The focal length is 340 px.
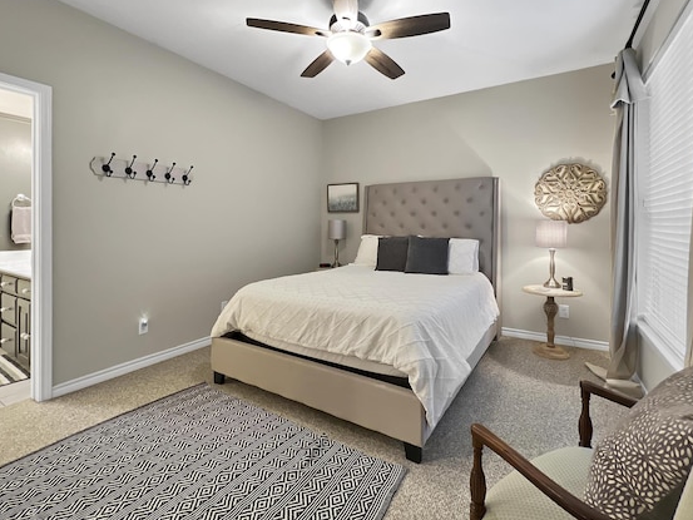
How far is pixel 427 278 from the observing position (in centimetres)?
310

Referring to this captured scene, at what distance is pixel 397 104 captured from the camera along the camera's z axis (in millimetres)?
4177

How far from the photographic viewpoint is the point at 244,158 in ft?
12.3

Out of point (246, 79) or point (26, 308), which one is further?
point (246, 79)

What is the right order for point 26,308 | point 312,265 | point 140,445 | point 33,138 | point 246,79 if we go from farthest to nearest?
point 312,265 → point 246,79 → point 26,308 → point 33,138 → point 140,445

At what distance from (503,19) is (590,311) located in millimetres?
2746

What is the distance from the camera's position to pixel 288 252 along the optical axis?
175 inches

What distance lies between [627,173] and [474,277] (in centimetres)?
142

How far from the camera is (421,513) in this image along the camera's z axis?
148 centimetres

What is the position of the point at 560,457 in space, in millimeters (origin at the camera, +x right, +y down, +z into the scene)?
(736, 676, 1175)

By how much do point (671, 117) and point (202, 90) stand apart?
370 centimetres

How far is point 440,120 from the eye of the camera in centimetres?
393

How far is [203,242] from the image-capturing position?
343 centimetres

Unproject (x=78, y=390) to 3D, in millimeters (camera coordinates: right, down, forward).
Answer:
(-1947, 941, 2605)

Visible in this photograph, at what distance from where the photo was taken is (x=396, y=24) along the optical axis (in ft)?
6.54

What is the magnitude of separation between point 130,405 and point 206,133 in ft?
7.92

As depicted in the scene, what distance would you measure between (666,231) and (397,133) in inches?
114

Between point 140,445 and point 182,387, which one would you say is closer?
point 140,445

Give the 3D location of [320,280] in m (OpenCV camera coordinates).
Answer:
(-0.22, 0.17, 2.98)

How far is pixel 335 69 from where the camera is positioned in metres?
3.28

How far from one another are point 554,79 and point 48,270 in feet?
15.1

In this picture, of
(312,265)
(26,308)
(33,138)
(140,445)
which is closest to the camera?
(140,445)

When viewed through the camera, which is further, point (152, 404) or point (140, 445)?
point (152, 404)
